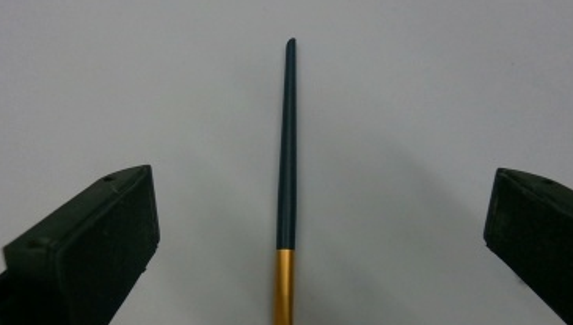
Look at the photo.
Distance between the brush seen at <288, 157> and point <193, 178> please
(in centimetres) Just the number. 4.2
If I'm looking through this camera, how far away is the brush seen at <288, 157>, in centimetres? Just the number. 15.2
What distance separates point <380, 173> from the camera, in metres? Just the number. 0.155
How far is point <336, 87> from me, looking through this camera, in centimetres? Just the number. 17.2
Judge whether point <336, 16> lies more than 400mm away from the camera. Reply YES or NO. NO.
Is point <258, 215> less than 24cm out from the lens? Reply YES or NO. YES.
